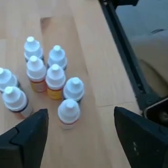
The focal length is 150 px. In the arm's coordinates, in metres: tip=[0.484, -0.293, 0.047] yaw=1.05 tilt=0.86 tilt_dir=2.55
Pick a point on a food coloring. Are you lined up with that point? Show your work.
Food coloring: at (41, 85)
Going straight down, the gripper lands at: (79, 113)
Error right in the picture ~ -0.032 m
Error up in the picture ~ 0.034 m
Picture right, in the arm's axes = (cos(yaw), sin(yaw)) = (cos(1.05), sin(1.05)) = (0.498, 0.867)
Picture up, in the arm's axes = (-sin(yaw), cos(yaw)) = (-0.867, 0.498)
Move = error right * picture right + error up * picture up = -0.032 * (0.498, 0.867) + 0.034 * (-0.867, 0.498) = (-0.045, -0.011) m
New position = tip + move = (0.484, -0.293) + (-0.045, -0.011) = (0.439, -0.304) m
Length of the move = sqrt((-0.045)**2 + (-0.011)**2) = 0.046 m
Lined up (within 0.02 m)? 0.046 >= 0.02, so no
